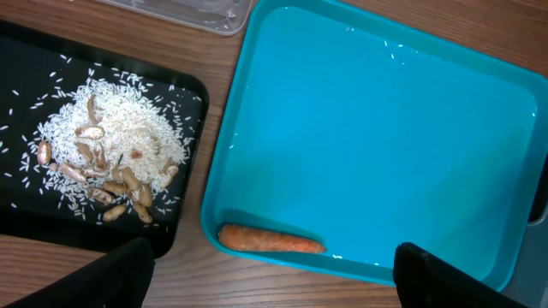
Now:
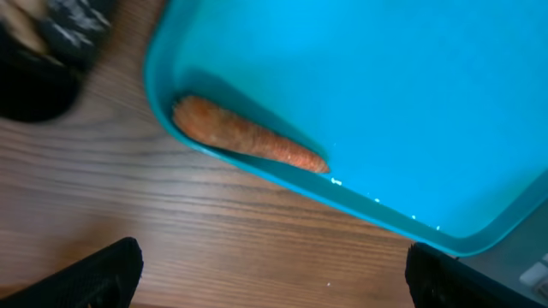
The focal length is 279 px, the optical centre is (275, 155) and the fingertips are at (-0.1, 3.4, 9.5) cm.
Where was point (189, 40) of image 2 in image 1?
[220, 195]
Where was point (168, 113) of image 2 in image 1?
[216, 237]
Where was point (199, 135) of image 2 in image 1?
[234, 246]
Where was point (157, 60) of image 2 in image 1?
[205, 210]
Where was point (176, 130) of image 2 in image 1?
[222, 246]
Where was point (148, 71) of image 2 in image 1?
[201, 217]
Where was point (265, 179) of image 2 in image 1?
[285, 266]
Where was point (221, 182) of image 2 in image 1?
[257, 276]
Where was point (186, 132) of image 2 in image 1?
[227, 246]
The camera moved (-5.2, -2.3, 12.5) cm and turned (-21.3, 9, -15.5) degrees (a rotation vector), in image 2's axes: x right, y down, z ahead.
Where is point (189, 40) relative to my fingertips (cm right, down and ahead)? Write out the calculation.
Match in image 1: (220, 195)
Lens distortion: small
Without the rotation = (220, 195) rotated by (21.3, -9, 15.5) degrees = (176, 66)
Shift in y = 66 - 40 = 26 px
Pixels from centre = 66 - 155 = -89 px
Depth = (focal length * move down - pixels from centre * move ahead) / shift = (279 * (-2.3) - (-89) * 12.5) / 26 = (-641.7 - (-1112.5)) / 26 = 470.8 / 26 = 18.1 cm
Right of the camera = (x - centre x) * depth / focal length = (189 - 275) * 18.1 / 279 = -5.6 cm
Down from the camera = (y - centre y) * depth / focal length = (40 - 155) * 18.1 / 279 = -7.5 cm
Offset = (right, down, depth) - fingertips = (-5.6, -7.5, 18.1) - (-0.1, 3.4, 9.5) = (-5.5, -10.9, 8.6) cm
Would the fingertips close on that exact spot? no
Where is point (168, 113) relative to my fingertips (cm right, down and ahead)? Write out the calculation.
Match in image 1: (216, 237)
Lens distortion: small
Without the rotation = (216, 237) rotated by (21.3, -9, 15.5) degrees = (164, 108)
Shift in y = 108 - 113 = -5 px, too small to triangulate
Depth: about 17.6 cm
Right of the camera = (x - centre x) * depth / focal length = (168 - 275) * 17.6 / 279 = -6.7 cm
Down from the camera = (y - centre y) * depth / focal length = (113 - 155) * 17.6 / 279 = -2.6 cm
Offset = (right, down, depth) - fingertips = (-6.7, -2.6, 17.6) - (-0.1, 3.4, 9.5) = (-6.6, -6.0, 8.1) cm
Would the fingertips close on that exact spot? no
